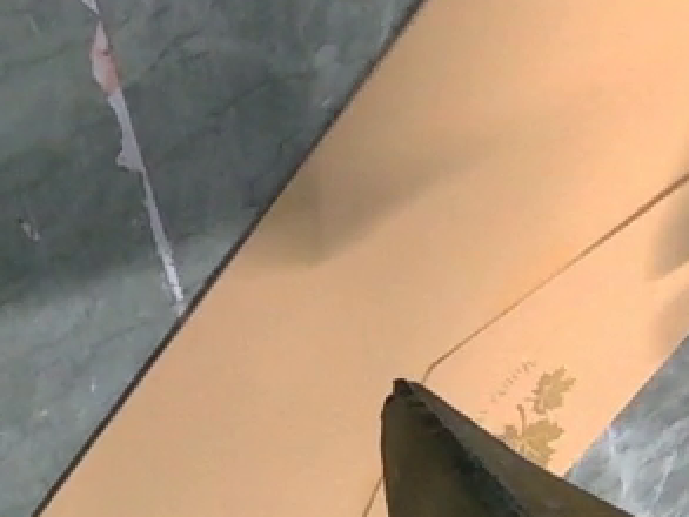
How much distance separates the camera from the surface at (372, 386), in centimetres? 19.6 centimeters
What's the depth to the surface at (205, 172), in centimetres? 15.8 centimeters
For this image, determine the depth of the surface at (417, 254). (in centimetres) 18.5 centimeters
